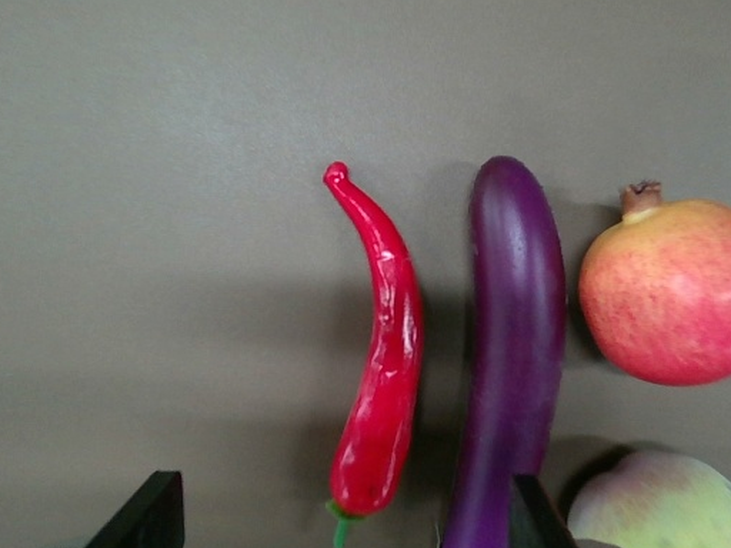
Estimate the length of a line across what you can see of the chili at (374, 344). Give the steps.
Real size ≈ 14.1 cm
Edges: (372, 198), (377, 510)
Apparent size = √((377 − 372)² + (510 − 198)²) = 312 px
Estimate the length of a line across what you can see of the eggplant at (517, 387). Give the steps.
Real size ≈ 3.7 cm
Edges: (472, 383), (557, 391)
Apparent size = √((557 − 472)² + (391 − 383)²) = 85 px
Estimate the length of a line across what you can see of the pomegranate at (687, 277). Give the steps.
Real size ≈ 7.6 cm
Edges: (638, 378), (724, 205)
Apparent size = √((724 − 638)² + (378 − 205)²) = 193 px
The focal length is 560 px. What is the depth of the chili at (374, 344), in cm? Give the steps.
Distance = focal length × real size ÷ apparent size = 560 × 14.1 ÷ 312 = 25.3 cm
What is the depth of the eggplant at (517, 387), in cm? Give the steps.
Distance = focal length × real size ÷ apparent size = 560 × 3.7 ÷ 85 = 24.4 cm
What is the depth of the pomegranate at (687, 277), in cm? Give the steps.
Distance = focal length × real size ÷ apparent size = 560 × 7.6 ÷ 193 = 22.1 cm
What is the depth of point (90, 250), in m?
0.257
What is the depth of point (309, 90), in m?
0.256
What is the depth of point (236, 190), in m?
0.258
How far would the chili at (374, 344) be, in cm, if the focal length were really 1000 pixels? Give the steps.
Distance = focal length × real size ÷ apparent size = 1000 × 14.1 ÷ 312 = 45.2 cm
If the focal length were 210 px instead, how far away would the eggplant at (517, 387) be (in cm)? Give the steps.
Distance = focal length × real size ÷ apparent size = 210 × 3.7 ÷ 85 = 9.1 cm
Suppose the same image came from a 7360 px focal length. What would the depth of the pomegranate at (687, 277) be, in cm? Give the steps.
Distance = focal length × real size ÷ apparent size = 7360 × 7.6 ÷ 193 = 289.8 cm
